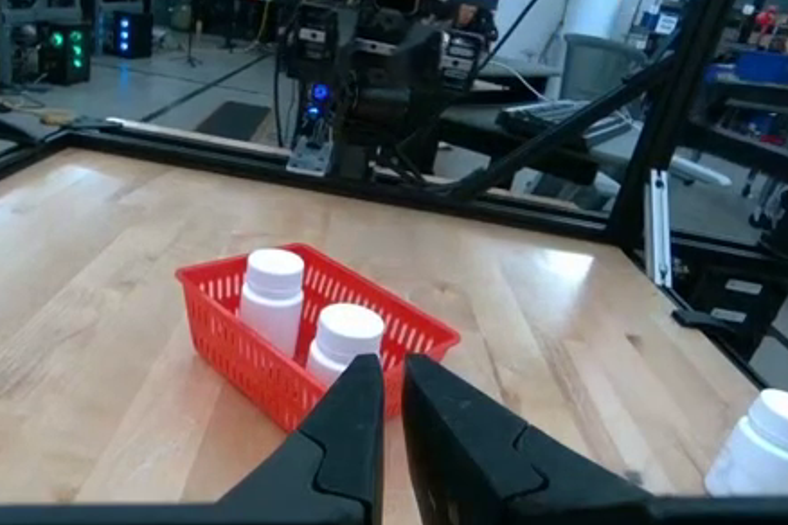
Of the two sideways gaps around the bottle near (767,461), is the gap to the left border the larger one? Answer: yes
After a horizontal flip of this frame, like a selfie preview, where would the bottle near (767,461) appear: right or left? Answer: left
